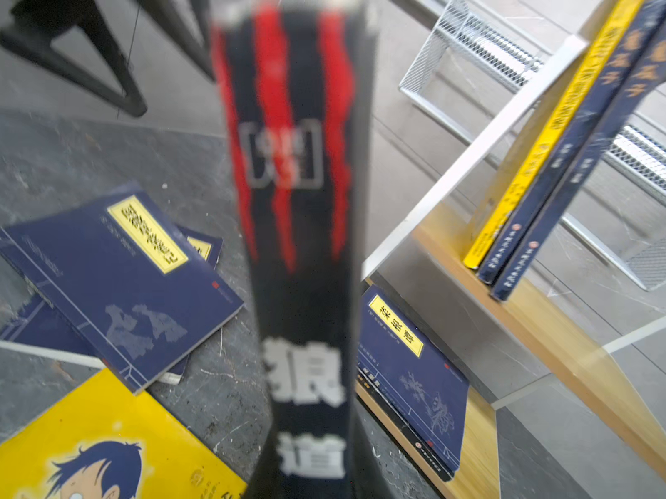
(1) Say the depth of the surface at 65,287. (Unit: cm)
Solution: Close to 22.3 centimetres.
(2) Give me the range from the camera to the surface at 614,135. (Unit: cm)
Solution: Close to 19.2 centimetres.
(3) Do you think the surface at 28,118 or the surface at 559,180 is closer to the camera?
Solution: The surface at 559,180.
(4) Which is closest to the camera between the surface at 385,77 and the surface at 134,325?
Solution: The surface at 134,325 is closer to the camera.
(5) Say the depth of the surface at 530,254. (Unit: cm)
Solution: Close to 22.3 centimetres.
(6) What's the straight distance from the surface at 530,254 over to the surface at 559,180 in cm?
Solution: Around 5.4 centimetres.
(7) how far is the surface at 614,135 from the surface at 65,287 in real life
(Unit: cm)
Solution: The distance is about 42.0 centimetres.
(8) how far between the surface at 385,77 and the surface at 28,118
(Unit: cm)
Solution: Roughly 57.4 centimetres.
